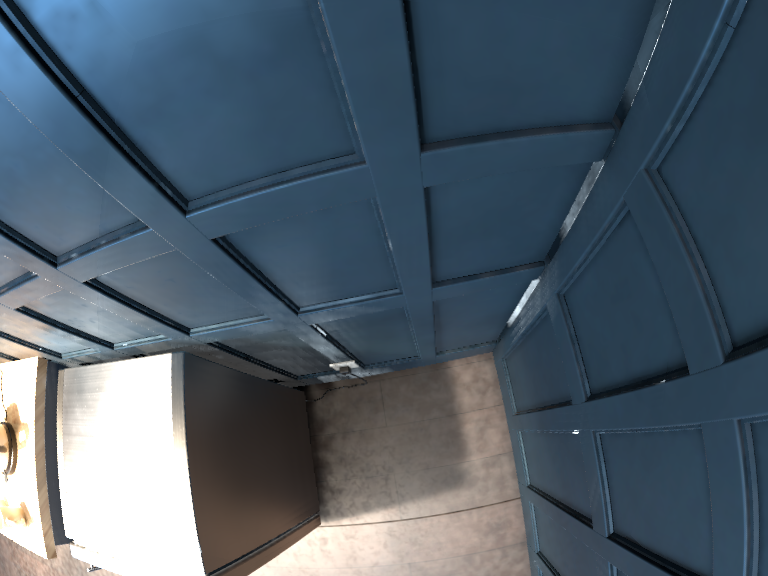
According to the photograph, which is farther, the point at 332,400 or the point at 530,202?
the point at 332,400

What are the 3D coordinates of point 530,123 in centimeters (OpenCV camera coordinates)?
(15.8, -17.7, 34.5)

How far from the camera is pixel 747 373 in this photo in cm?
19.5

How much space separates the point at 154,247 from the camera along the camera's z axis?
0.42 meters

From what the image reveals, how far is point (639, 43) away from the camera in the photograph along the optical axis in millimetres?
237

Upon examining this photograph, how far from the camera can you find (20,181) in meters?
0.26

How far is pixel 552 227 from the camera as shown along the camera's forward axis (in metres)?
0.57

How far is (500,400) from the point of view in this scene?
4.556 feet

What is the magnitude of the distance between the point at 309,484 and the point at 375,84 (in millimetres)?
1392

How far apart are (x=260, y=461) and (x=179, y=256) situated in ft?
2.42

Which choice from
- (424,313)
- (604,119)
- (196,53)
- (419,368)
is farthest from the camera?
(419,368)

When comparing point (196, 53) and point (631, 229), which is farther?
point (631, 229)

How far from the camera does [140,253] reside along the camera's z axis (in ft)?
1.38

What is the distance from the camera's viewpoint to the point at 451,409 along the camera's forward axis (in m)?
1.41

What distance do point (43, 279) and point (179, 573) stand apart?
0.68 metres

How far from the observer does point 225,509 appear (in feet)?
2.33

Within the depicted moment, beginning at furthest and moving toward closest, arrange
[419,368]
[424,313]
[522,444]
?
[419,368], [522,444], [424,313]

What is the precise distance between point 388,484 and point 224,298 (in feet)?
3.56

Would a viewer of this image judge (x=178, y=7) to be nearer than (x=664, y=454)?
Yes

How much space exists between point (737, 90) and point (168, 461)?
1.05 meters

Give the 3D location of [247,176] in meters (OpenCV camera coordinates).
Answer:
(-0.147, -0.120, 0.362)

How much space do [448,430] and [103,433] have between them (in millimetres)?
1211

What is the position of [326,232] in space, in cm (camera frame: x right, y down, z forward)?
(-7.9, -7.6, 49.2)
